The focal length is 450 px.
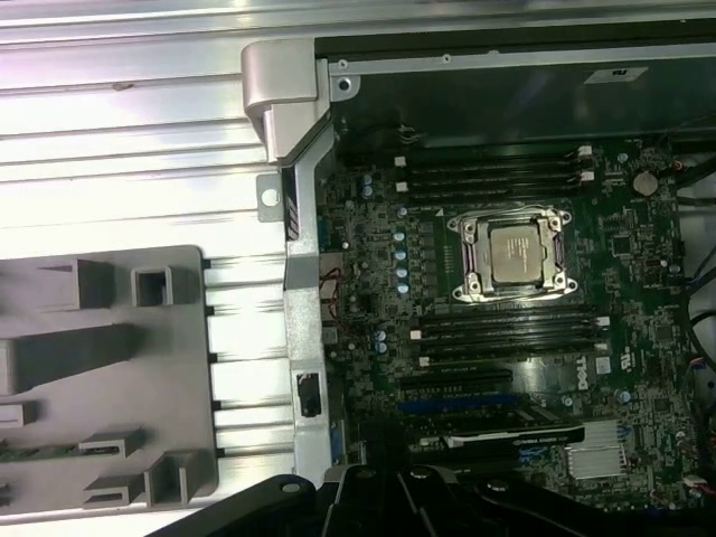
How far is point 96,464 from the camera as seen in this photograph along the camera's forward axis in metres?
0.358

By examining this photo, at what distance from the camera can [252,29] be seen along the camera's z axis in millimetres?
382

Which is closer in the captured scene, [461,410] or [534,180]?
[461,410]

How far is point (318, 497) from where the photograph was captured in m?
0.107

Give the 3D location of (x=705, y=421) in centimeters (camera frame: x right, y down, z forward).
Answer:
(28.5, 11.9, 35.8)

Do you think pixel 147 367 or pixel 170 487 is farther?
pixel 147 367

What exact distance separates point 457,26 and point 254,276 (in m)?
0.279

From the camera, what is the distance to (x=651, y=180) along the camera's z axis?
357 mm

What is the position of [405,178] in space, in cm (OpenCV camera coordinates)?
(3.9, -7.6, 34.9)

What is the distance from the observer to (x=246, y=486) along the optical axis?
0.365m

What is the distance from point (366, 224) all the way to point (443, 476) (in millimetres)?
263

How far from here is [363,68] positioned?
0.692 feet

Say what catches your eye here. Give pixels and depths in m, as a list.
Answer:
- CPU socket (515, 255): 0.353 m
- thin green strip (39, 450): 0.353 m

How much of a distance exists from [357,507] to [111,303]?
1.112 feet

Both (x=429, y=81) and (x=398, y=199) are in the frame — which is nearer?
(x=429, y=81)

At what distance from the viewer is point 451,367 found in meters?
0.355

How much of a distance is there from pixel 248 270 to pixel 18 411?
21.2cm

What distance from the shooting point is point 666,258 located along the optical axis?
362mm
